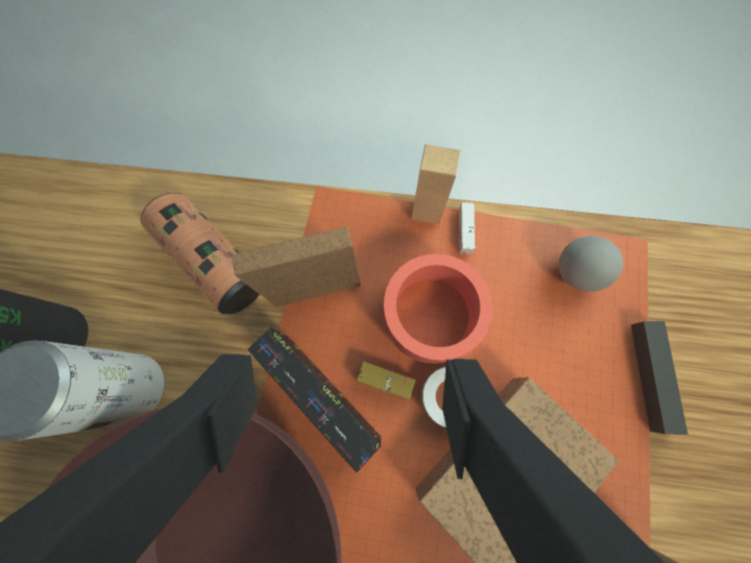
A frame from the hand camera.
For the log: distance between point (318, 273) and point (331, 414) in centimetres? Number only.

12

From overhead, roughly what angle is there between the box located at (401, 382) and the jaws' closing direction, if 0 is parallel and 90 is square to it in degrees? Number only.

18

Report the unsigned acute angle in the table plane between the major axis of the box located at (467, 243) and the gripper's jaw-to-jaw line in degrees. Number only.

88

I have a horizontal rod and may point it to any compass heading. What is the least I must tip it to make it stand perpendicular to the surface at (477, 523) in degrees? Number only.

90

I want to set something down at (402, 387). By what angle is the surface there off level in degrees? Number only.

0

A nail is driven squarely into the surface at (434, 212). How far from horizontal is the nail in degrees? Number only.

0

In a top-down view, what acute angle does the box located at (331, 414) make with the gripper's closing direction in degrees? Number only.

44

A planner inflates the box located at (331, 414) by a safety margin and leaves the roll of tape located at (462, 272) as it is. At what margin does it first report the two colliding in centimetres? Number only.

7

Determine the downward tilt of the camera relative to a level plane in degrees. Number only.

74

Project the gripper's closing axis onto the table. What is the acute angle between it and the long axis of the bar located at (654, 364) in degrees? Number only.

89

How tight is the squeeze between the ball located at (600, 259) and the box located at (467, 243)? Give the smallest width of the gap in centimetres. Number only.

8

